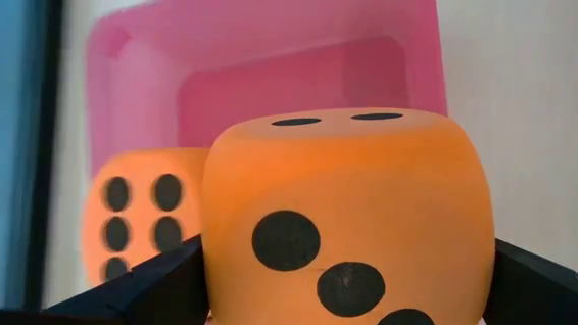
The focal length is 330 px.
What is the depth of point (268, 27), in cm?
23.9
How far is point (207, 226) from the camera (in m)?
0.082
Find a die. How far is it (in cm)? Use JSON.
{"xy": [347, 234], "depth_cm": 7.5}
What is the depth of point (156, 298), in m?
0.069
